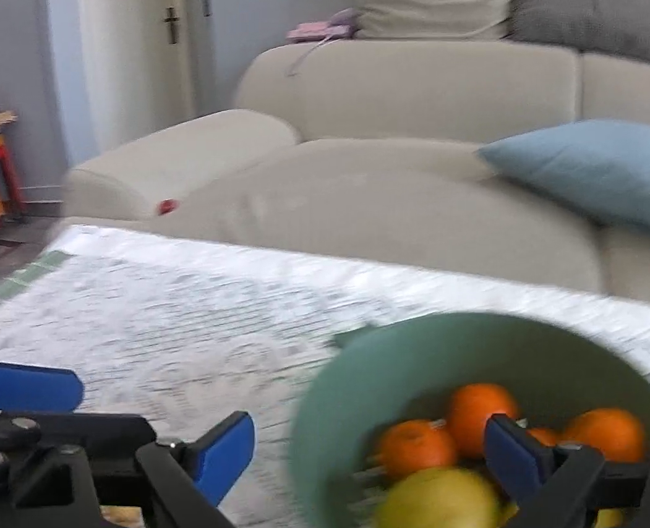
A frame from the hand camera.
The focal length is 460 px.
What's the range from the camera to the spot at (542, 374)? 0.258 metres
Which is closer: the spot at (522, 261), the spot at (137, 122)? the spot at (522, 261)
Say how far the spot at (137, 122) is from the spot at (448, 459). 2.810 metres
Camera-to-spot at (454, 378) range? 0.282 metres
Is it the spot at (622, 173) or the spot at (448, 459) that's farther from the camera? the spot at (622, 173)
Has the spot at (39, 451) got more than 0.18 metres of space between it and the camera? no
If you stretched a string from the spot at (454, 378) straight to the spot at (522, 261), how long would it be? 0.298 metres
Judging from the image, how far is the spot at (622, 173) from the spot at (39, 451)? 0.671 metres
